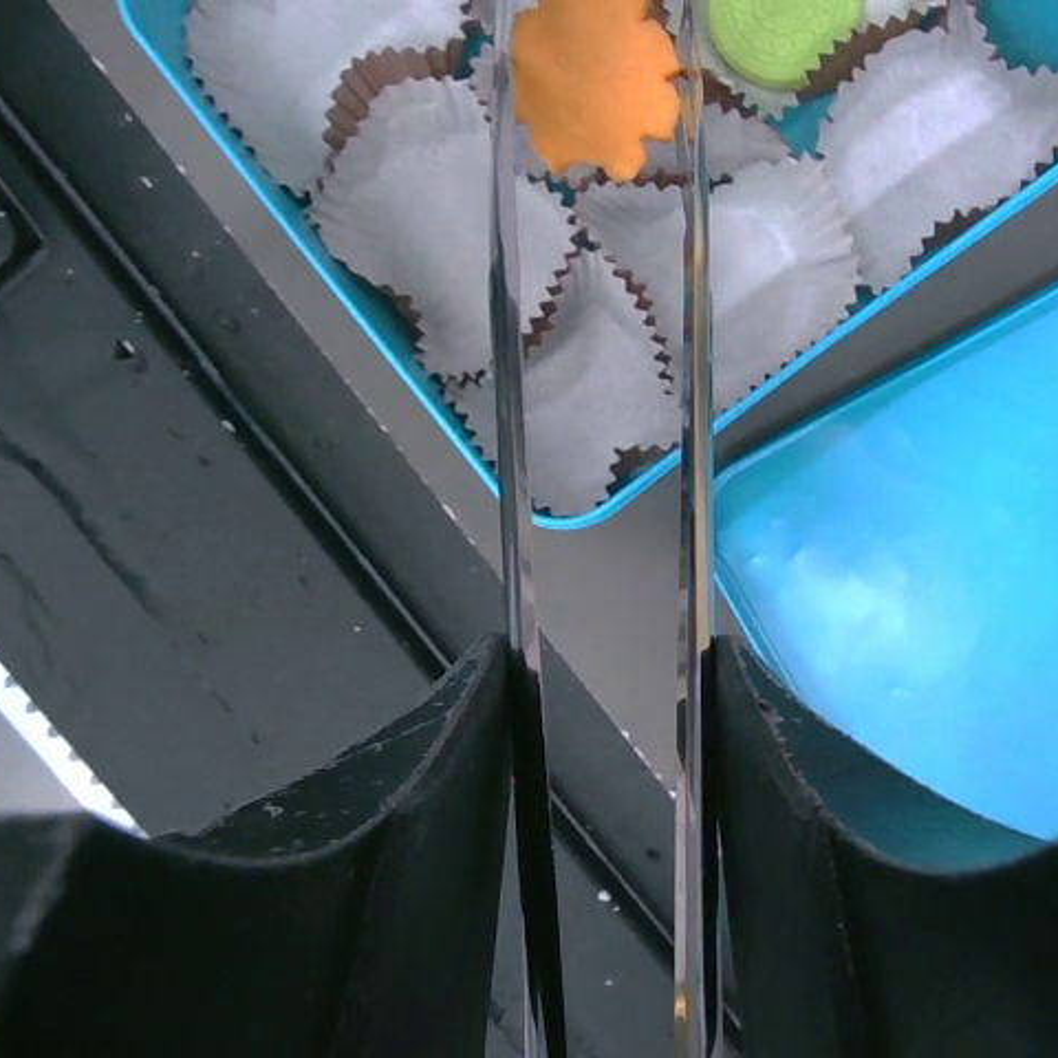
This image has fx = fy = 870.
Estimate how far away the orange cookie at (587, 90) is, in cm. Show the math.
Physical span ≈ 3.6 cm
Edges: (516, 90), (675, 90)
Apparent span = 675 − 516 = 159 px
Distance from the camera = focal length × physical span ÷ apparent span = 870 × 3.6 ÷ 159 = 19.7 cm
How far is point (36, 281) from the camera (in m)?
0.27
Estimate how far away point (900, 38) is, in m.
0.23
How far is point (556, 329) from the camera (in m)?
0.24
